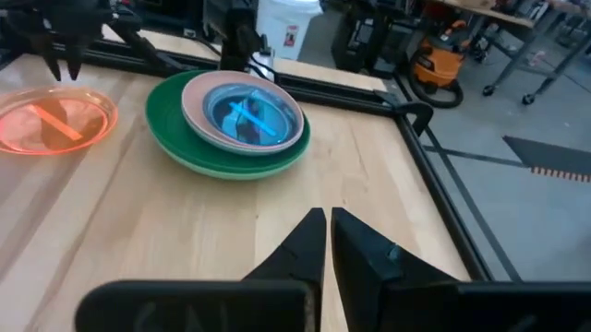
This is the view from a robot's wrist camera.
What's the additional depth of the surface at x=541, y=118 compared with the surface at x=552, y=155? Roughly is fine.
The surface at x=541, y=118 is farther by 0.6 metres.

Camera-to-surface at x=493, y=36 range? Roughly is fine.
Maybe 3.5 metres.

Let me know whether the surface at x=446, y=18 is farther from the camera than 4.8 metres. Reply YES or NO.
NO.

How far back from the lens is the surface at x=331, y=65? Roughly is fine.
Its depth is about 2.8 metres.

